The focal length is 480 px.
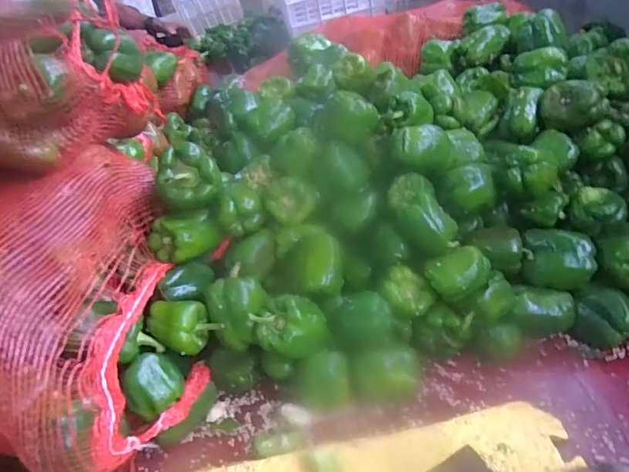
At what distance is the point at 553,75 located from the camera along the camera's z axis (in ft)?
2.32

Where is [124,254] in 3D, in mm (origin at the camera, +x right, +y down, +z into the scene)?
(-237, 23, 592)

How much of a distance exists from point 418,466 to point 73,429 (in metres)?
0.36

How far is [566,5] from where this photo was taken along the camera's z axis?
4.053ft

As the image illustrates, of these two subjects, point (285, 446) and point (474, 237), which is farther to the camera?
point (474, 237)

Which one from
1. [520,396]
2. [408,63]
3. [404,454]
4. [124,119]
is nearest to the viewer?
[404,454]

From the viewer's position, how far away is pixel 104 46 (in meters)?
0.62

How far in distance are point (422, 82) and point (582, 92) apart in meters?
0.23

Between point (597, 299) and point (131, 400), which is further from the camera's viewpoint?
point (597, 299)

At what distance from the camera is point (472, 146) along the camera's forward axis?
70.9cm

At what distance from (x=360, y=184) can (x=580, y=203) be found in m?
0.30

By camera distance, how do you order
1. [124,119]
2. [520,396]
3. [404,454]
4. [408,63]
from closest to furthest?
[404,454] → [520,396] → [124,119] → [408,63]

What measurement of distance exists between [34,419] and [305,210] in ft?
1.28

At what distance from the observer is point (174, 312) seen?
23.18 inches

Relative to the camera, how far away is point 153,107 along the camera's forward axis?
1194 millimetres

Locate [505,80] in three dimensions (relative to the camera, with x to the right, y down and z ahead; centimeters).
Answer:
(29.0, -23.7, 72.2)

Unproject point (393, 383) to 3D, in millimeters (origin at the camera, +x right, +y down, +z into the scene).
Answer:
(98, 183, 591)

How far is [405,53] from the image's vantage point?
38.00 inches

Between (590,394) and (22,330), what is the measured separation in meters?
0.64

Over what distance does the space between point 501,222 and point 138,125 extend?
57.4 cm

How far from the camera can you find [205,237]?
64.5cm

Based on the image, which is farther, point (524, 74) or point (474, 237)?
point (524, 74)

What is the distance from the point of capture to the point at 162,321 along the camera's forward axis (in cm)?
59.0
